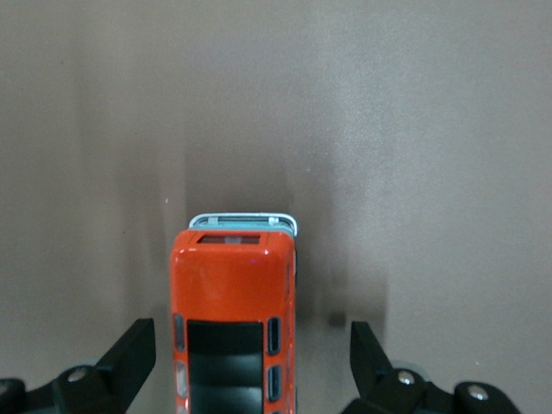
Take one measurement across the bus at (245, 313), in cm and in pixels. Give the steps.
Real size ~ 4.4 cm
Opposite edges: (172, 313), (294, 313)
Apparent size = 294 - 172 = 122 px
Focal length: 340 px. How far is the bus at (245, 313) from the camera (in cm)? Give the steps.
Depth = focal length * real size / apparent size = 340 * 4.4 / 122 = 12.3 cm
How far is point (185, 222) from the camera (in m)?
0.165
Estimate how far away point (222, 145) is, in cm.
16.1
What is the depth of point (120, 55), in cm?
15.8
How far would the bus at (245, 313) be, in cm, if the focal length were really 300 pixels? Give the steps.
Depth = focal length * real size / apparent size = 300 * 4.4 / 122 = 10.8 cm
